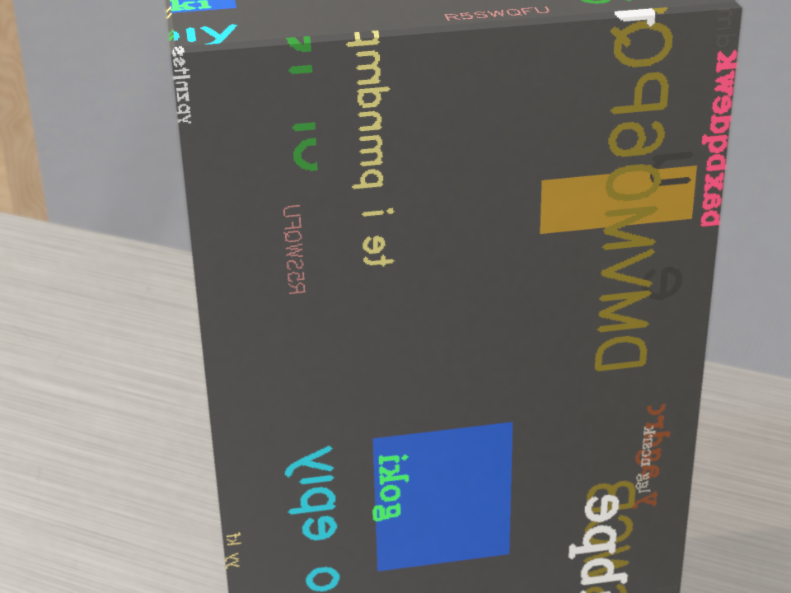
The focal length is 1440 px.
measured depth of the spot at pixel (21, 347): 46 centimetres
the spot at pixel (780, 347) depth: 204 centimetres
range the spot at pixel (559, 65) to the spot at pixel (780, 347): 189 centimetres
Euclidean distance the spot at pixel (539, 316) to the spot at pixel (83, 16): 317 centimetres
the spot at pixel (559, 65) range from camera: 23 centimetres
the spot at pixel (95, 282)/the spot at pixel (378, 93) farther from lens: the spot at pixel (95, 282)
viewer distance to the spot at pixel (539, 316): 26 centimetres
